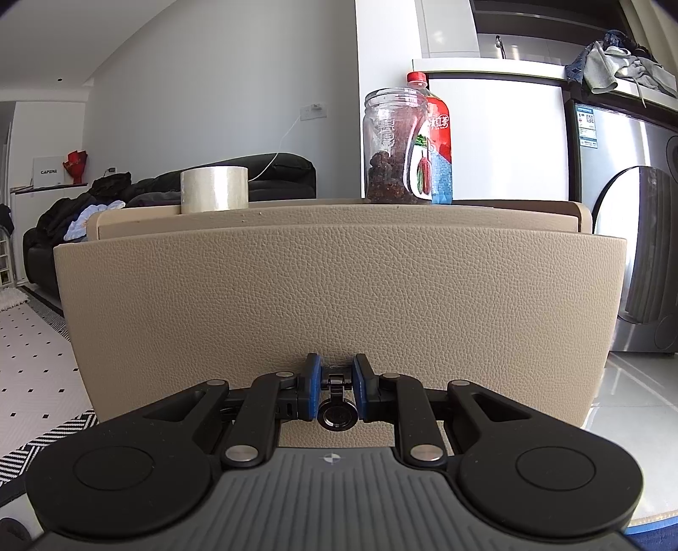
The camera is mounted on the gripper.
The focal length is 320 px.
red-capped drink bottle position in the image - 441,140
